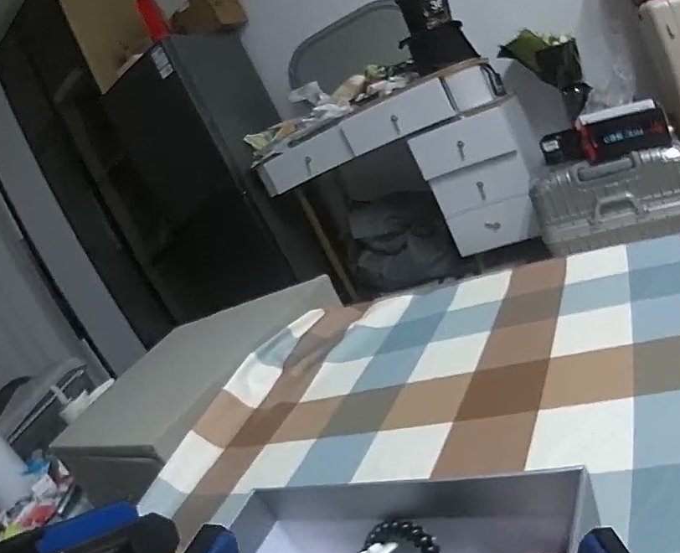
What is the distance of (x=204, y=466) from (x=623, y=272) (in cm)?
44.1

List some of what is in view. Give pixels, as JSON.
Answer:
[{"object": "grey open box", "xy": [564, 508]}]

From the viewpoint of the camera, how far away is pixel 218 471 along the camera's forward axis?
0.453 m

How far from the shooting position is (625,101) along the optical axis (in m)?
1.428

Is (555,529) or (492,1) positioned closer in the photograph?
(555,529)

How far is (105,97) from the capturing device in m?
2.142

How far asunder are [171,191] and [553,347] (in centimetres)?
212.4

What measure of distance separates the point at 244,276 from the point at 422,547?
211.0 cm

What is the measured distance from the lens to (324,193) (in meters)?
2.230

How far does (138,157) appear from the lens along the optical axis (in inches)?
87.34

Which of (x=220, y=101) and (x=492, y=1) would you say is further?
(x=220, y=101)

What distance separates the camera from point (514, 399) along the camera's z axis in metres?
0.334

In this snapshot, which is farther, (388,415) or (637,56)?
(637,56)

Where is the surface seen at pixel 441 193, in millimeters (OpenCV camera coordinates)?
(341, -294, 1750)

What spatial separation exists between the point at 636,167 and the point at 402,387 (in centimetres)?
110.8

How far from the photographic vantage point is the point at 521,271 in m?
0.534

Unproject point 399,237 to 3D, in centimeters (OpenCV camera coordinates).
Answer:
(23.4, -15.7, 204.9)

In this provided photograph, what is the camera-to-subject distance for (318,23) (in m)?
2.108
